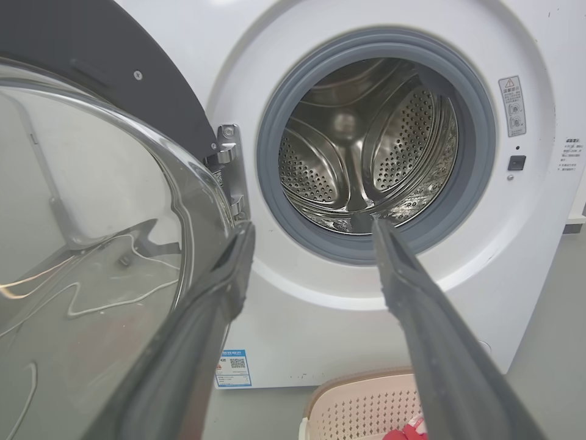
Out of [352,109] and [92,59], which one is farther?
[352,109]

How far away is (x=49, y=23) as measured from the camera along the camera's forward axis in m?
0.203

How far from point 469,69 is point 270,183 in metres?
0.306

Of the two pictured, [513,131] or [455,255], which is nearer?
[513,131]

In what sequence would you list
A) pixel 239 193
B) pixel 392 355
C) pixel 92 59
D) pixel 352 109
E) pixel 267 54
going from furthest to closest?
pixel 352 109, pixel 392 355, pixel 239 193, pixel 267 54, pixel 92 59

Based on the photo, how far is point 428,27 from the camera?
1.107 feet

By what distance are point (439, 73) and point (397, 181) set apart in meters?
0.478

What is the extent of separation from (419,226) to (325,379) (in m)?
0.360

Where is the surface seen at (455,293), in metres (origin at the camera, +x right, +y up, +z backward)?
(0.275, -0.125, -0.490)

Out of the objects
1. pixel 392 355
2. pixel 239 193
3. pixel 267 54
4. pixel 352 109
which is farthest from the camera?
pixel 352 109

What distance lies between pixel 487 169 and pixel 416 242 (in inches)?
5.92

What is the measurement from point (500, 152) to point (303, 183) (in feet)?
1.652

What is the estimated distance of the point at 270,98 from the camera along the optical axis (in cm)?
39.6

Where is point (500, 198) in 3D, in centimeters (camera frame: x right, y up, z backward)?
(31.8, 3.3, -43.2)

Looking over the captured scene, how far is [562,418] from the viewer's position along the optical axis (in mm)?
524

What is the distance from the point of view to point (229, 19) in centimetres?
33.9

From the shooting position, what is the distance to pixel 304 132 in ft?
2.536

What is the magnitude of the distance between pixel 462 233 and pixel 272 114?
34.7 cm

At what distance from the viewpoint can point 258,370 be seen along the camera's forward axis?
60.0 cm

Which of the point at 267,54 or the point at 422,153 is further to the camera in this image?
the point at 422,153

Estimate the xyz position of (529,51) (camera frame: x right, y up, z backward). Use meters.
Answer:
(0.291, 0.208, -0.333)

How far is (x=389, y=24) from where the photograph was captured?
13.43 inches

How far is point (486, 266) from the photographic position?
0.464m
